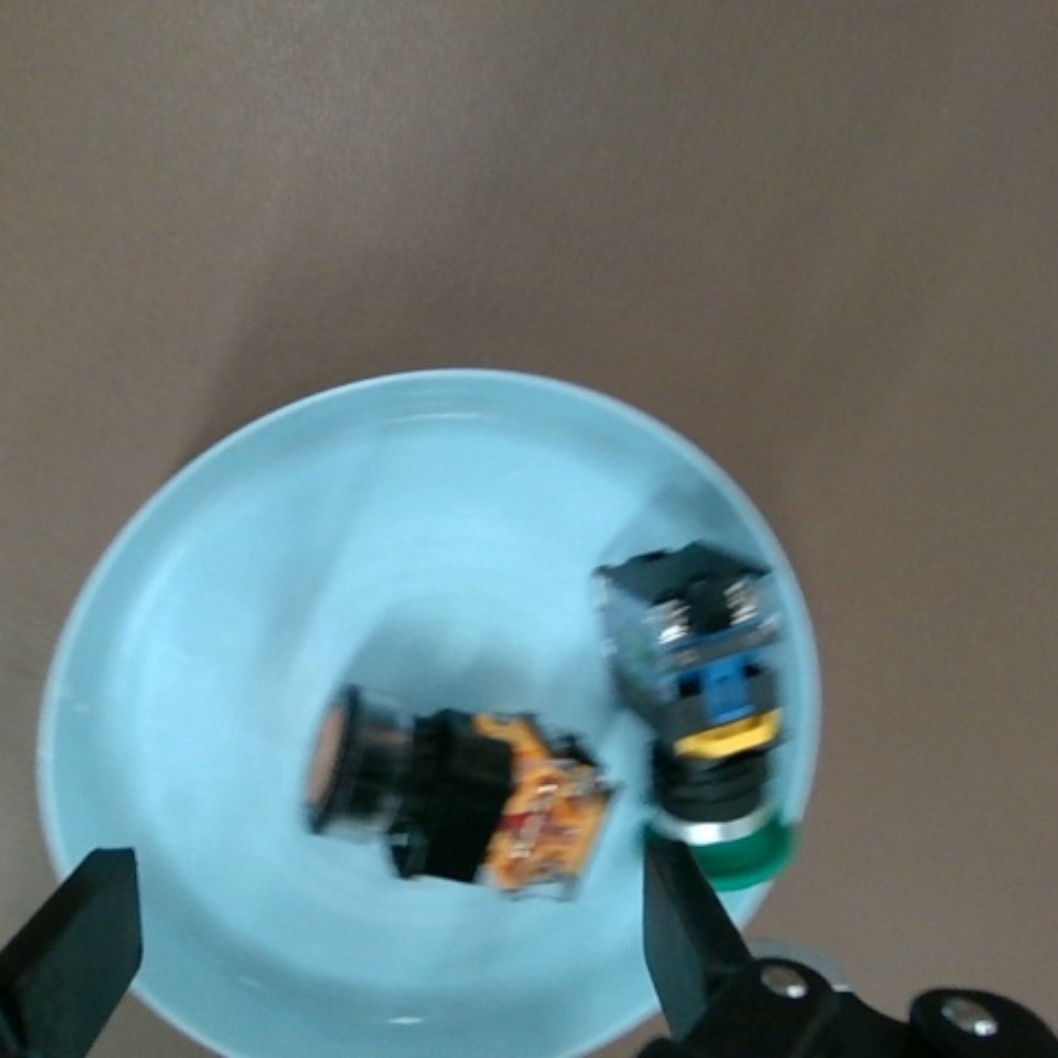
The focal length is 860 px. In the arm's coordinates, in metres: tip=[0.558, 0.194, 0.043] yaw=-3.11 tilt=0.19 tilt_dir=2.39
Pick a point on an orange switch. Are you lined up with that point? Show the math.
Orange switch: at (455, 796)
Spot straight below the gripper: (389, 802)
Offset right in the image ≈ 0.015 m
Offset up in the image ≈ 0.000 m
Image right, in the arm's axes = (cos(yaw), sin(yaw)) = (cos(-3.11), sin(-3.11)) = (-1.000, -0.032)
Image up, in the arm's axes = (-sin(yaw), cos(yaw)) = (0.032, -1.000)
Move = offset right × image right + offset up × image up = 0.015 × (-1.000, -0.032) + 0.000 × (0.032, -1.000) = (-0.015, 0.000) m
Target = tip + move = (0.558, 0.194) + (-0.015, 0.000) = (0.543, 0.194) m
Distance to move = √((-0.015)² + 0.000²) = 0.015 m
Lined up (within 0.02 m)? 0.015 < 0.02, so yes
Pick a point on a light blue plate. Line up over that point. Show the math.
Light blue plate: at (181, 640)
Spot straight below the gripper: (389, 802)
Offset right in the image ≈ -0.046 m
Offset up in the image ≈ 0.030 m
Image right, in the arm's axes = (cos(yaw), sin(yaw)) = (cos(-3.11), sin(-3.11)) = (-1.000, -0.032)
Image up, in the arm's axes = (-sin(yaw), cos(yaw)) = (0.032, -1.000)
Move = offset right × image right + offset up × image up = -0.046 × (-1.000, -0.032) + 0.030 × (0.032, -1.000) = (0.047, -0.029) m
Target = tip + move = (0.558, 0.194) + (0.047, -0.029) = (0.605, 0.165) m
Distance to move = √(0.047² + (-0.029)²) = 0.055 m
Lined up to begin with (within 0.02 m)? 0.055 ≥ 0.02, so no
